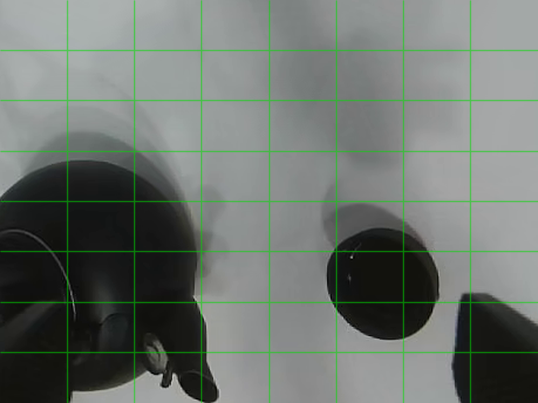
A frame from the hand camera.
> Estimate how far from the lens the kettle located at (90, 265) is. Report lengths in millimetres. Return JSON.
{"answer_mm": 292}
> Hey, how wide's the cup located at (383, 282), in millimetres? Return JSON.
{"answer_mm": 57}
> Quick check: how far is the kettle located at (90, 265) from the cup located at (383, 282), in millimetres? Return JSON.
{"answer_mm": 152}
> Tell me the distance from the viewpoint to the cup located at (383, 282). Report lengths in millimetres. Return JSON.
{"answer_mm": 312}
